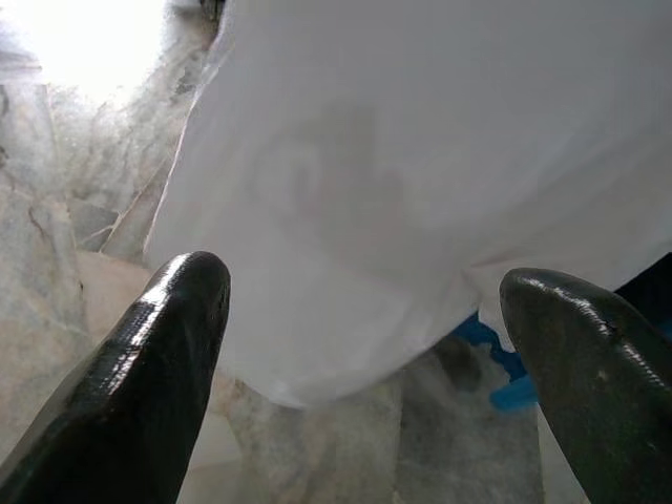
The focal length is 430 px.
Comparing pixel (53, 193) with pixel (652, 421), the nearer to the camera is pixel (652, 421).
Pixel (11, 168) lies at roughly 822mm from the camera.
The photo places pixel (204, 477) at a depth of 648mm.
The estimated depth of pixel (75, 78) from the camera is 1004mm.
